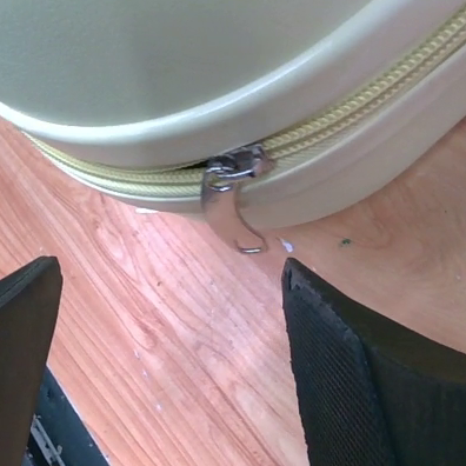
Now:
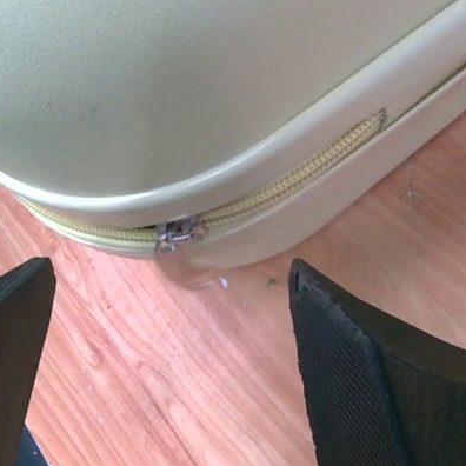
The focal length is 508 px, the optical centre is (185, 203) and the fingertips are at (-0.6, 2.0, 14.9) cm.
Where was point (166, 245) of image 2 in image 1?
[216, 185]
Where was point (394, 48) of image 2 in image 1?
out of view
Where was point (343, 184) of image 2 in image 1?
[439, 101]
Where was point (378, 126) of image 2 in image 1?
out of view
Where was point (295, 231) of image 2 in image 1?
[371, 176]
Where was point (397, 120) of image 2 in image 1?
out of view
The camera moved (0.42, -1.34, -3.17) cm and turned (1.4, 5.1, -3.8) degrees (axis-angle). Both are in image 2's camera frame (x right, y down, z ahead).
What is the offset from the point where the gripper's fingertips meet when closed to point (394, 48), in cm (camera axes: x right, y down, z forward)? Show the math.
Match in image 1: out of view, so can't triangulate
Depth ≈ 13.6 cm
Right of the camera = (x − centre x) × depth ÷ focal length = (394 − 185) × 13.6 ÷ 508 = 5.6 cm
Down from the camera = (y − centre y) × depth ÷ focal length = (48 − 203) × 13.6 ÷ 508 = -4.1 cm
From the fingertips = (right, down, depth) − fingertips = (5.6, -4.1, 13.6) − (-0.6, 2.0, 14.9) = (6.2, -6.1, -1.3) cm
Between the fingers? no
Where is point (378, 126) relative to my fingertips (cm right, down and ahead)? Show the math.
Match in image 1: out of view, so can't triangulate
Depth ≈ 16.0 cm
Right of the camera = (x − centre x) × depth ÷ focal length = (378 − 185) × 16.0 ÷ 508 = 6.1 cm
Down from the camera = (y − centre y) × depth ÷ focal length = (126 − 203) × 16.0 ÷ 508 = -2.4 cm
From the fingertips = (right, down, depth) − fingertips = (6.1, -2.4, 16.0) − (-0.6, 2.0, 14.9) = (6.7, -4.4, 1.1) cm
Between the fingers? no
